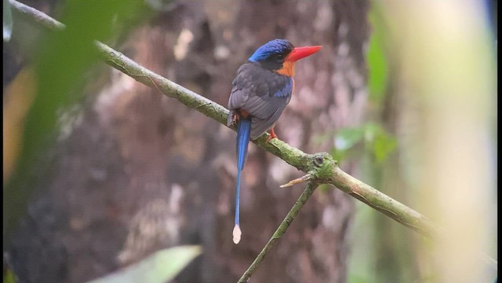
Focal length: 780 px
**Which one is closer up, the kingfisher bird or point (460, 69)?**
point (460, 69)

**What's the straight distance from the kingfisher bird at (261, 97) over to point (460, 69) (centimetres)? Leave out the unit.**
21.4

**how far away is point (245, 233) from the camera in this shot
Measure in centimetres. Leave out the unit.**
103.9

